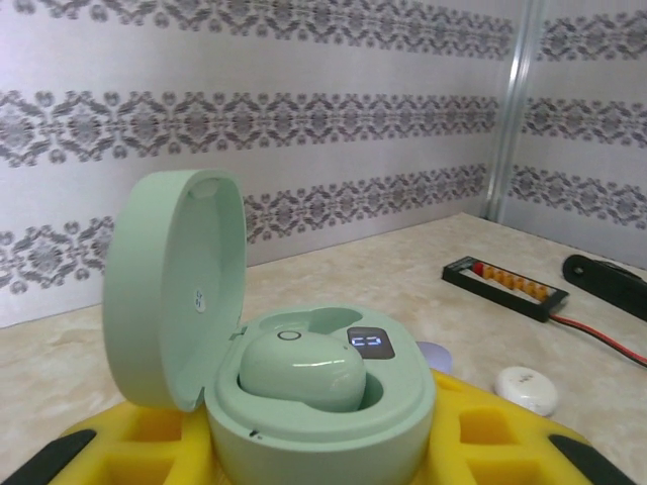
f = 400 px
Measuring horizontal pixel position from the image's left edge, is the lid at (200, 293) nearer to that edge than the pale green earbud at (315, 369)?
yes

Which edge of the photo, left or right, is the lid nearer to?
left

